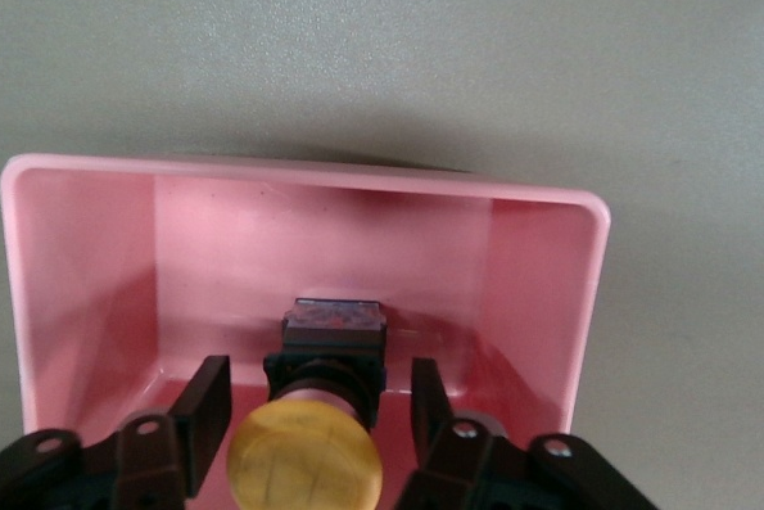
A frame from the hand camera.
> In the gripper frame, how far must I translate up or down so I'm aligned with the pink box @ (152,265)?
3.4 cm up
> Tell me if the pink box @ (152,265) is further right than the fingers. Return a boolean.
False
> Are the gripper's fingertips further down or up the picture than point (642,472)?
Up
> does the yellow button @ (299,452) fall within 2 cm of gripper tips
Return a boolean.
False
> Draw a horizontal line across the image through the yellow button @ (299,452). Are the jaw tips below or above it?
Above
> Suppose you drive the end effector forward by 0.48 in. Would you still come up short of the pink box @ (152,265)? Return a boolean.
True
